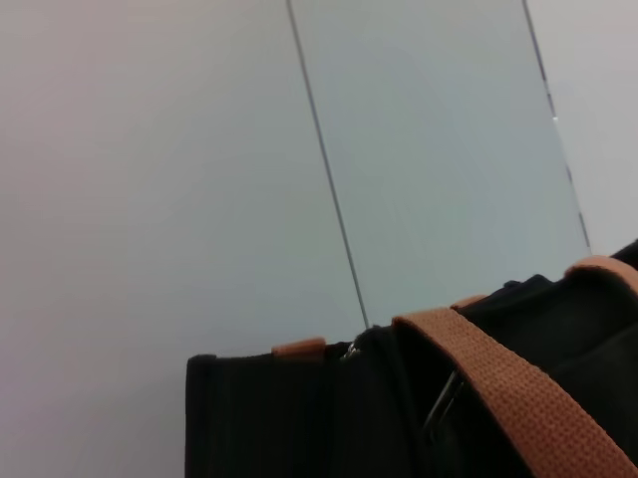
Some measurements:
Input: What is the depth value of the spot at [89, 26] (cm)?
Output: about 44.3 cm
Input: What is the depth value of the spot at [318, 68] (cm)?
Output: about 55.0 cm
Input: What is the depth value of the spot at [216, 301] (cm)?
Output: about 46.0 cm
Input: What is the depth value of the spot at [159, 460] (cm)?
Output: about 41.6 cm
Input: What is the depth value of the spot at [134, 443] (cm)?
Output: about 40.9 cm
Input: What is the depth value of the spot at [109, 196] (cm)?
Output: about 43.1 cm
